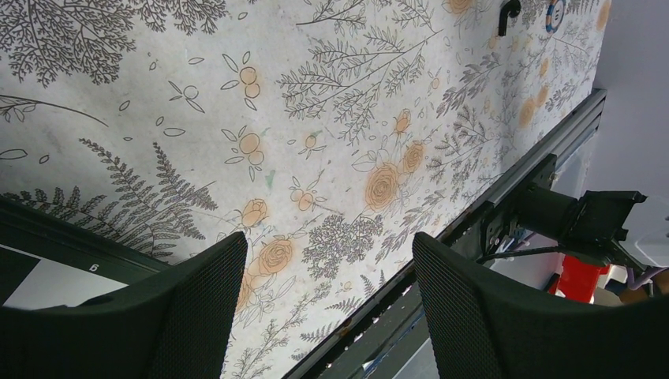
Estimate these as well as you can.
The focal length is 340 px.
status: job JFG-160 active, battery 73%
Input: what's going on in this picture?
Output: two dark gripper fingers hang over a pale surface printed with ferns, leaves and orange flowers, with dark rails beside it and some clutter off to the right.
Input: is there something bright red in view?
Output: yes, over on the right
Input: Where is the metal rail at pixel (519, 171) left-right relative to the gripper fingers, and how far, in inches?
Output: Estimate: 10.1 inches to the right.
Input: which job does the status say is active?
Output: JFG-160
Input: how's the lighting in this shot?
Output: it's fairly dim and soft, with the right side and the gripper looking darker.
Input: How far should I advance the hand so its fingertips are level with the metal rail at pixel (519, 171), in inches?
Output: The metal rail at pixel (519, 171): 9.5 inches.
